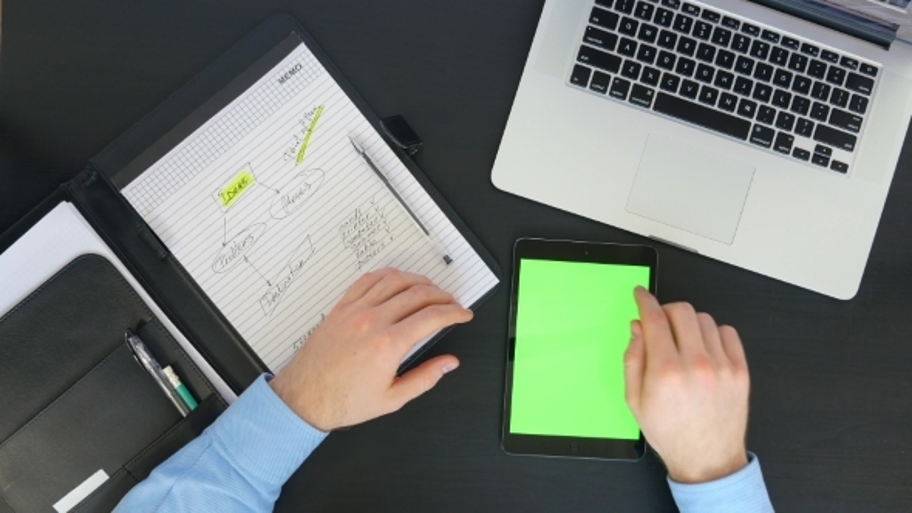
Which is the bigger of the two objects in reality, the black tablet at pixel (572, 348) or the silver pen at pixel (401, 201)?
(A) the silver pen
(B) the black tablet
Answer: (B)
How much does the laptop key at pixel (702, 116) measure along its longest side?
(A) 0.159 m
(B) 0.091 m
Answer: (B)
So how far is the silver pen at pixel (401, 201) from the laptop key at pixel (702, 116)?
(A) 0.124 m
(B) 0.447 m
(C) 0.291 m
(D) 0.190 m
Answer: (C)
